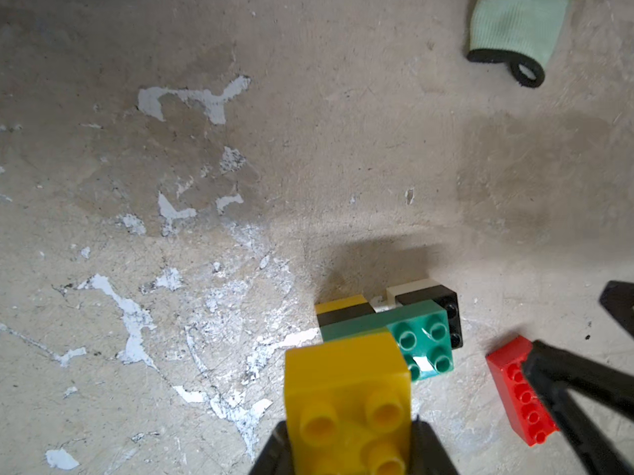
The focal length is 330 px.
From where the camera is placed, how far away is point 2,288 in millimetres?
201

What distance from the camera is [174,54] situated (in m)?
0.198

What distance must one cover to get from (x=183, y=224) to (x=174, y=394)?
0.319ft

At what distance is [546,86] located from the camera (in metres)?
0.215

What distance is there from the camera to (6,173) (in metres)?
0.197

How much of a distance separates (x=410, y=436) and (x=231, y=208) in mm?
157

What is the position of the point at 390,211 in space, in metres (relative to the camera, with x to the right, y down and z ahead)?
(0.048, -0.016, 0.214)

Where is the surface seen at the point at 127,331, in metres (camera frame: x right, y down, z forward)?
(-0.108, 0.052, 0.208)

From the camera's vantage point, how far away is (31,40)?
0.193m

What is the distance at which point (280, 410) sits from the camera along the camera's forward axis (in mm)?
218

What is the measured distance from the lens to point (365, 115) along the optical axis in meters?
0.208

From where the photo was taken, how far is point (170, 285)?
207 millimetres

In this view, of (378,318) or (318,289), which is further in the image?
(318,289)

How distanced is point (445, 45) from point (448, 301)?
0.150 m

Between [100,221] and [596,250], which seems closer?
[100,221]

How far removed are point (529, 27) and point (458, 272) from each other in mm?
145

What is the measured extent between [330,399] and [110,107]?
7.52 inches

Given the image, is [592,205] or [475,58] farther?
[592,205]

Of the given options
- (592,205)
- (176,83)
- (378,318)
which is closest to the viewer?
(378,318)

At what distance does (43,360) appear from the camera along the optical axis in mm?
205

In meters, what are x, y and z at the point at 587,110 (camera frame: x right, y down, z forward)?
(0.192, -0.084, 0.219)

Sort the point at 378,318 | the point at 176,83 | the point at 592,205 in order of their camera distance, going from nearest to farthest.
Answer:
the point at 378,318 < the point at 176,83 < the point at 592,205

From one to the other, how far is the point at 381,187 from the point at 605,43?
187 millimetres
